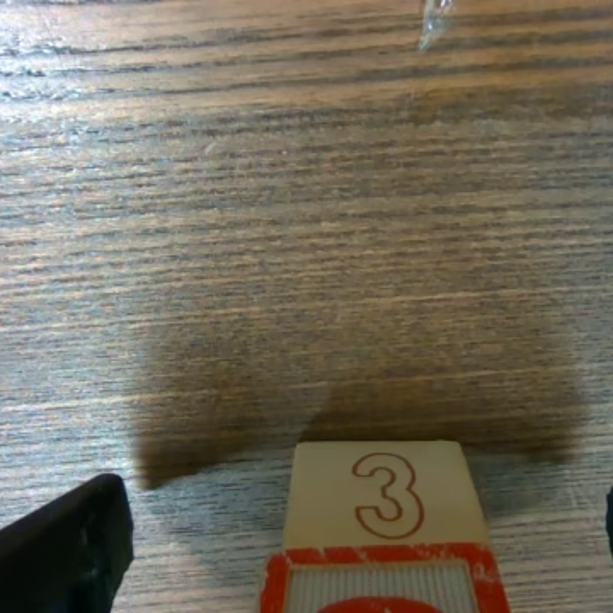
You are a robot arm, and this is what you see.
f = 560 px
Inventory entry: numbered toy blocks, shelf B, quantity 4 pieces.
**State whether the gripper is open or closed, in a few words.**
The gripper is open.

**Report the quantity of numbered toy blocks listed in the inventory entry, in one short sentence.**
The listed quantity is 4 pieces.

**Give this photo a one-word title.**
Block

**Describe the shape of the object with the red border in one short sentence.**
It is shaped like a cube.

